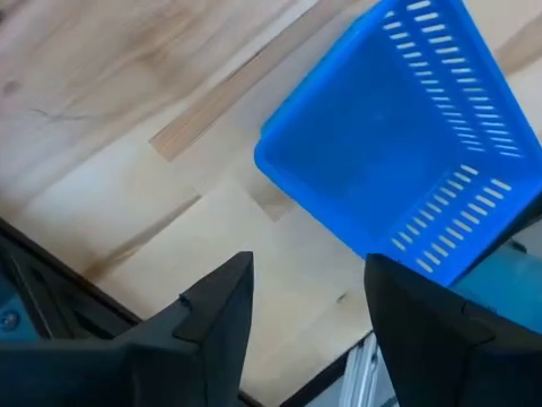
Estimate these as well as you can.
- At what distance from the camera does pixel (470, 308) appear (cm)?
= 6.9
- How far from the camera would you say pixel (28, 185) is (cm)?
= 19.5
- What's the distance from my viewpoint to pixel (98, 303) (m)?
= 0.219
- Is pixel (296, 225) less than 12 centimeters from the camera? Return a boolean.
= False
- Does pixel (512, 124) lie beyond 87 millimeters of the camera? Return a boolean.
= True
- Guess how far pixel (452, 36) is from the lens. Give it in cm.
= 17.3
